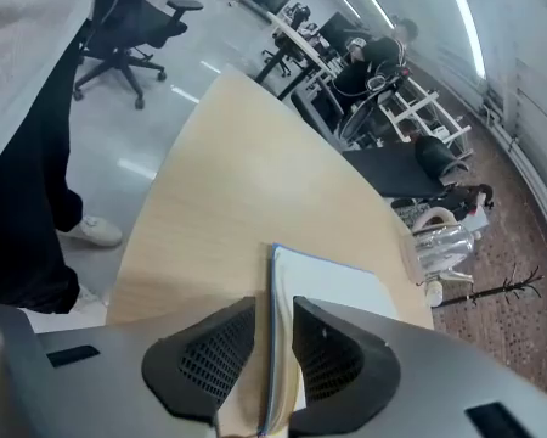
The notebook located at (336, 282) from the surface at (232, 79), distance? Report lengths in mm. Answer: 328 millimeters
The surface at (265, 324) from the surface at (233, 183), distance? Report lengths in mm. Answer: 126 millimeters
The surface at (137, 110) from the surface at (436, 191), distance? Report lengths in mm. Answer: 1514 millimeters
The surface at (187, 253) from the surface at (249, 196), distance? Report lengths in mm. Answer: 81 millimeters
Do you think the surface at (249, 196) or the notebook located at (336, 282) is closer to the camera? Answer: The surface at (249, 196)
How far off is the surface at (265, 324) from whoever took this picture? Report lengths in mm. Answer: 137 millimeters
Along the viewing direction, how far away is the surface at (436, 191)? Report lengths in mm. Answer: 535 millimeters
